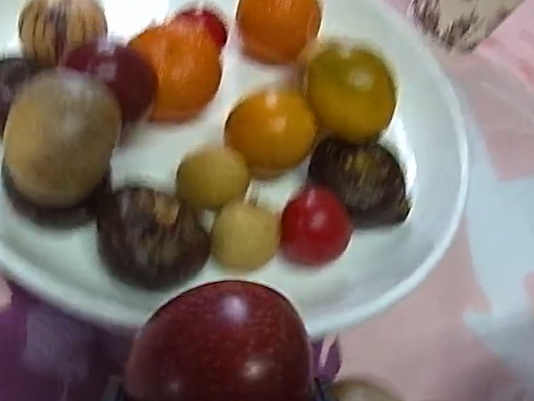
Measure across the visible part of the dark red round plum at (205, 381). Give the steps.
Physical size ≈ 3.9 cm
Edges: (124, 391), (315, 368)
Apparent size = √((315 − 124)² + (391 − 368)²) = 192 px
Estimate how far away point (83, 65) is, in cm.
19.3
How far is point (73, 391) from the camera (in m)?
0.185
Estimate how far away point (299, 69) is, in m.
0.277
